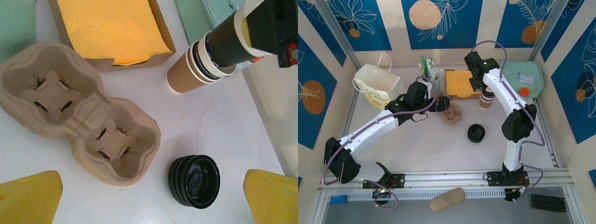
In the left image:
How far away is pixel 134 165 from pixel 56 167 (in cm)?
11.9

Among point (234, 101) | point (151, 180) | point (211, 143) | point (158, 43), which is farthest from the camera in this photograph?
point (234, 101)

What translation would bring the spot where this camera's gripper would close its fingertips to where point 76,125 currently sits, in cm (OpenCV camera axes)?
(-9.0, -1.8, 12.8)

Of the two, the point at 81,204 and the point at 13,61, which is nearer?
the point at 13,61

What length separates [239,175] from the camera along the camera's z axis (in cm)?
45.9

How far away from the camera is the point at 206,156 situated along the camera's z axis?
1.099ft

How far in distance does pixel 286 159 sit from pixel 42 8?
793 millimetres

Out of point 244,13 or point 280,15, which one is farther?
point 244,13

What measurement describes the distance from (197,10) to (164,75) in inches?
7.72

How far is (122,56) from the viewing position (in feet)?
1.103

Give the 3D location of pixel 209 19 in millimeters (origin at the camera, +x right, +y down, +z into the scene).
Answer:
(146, -222, 437)

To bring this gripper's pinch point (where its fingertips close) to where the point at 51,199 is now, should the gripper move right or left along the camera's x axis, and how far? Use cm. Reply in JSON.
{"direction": "left", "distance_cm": 4.8}

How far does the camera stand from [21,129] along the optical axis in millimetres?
259

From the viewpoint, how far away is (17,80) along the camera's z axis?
0.701 ft

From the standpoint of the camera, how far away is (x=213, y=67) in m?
0.312

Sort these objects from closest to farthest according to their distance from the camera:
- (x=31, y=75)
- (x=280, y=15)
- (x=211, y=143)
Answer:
(x=280, y=15) → (x=31, y=75) → (x=211, y=143)

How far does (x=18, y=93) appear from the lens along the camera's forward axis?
221 millimetres

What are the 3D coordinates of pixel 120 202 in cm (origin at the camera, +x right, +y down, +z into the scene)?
(-4.7, 14.8, 29.8)

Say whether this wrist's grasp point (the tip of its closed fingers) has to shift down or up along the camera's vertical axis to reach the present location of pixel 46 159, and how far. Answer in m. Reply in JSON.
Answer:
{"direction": "down", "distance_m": 0.034}

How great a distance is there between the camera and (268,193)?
76mm

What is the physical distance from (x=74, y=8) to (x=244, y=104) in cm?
51.0

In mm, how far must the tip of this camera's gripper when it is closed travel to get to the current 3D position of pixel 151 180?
260

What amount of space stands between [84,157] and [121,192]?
0.126 metres

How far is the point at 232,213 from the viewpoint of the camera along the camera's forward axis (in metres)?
0.411

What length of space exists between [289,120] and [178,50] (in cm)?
43.1

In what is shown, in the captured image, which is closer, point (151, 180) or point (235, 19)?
point (235, 19)

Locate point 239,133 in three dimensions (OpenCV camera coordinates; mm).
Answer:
(249, 61, 505)
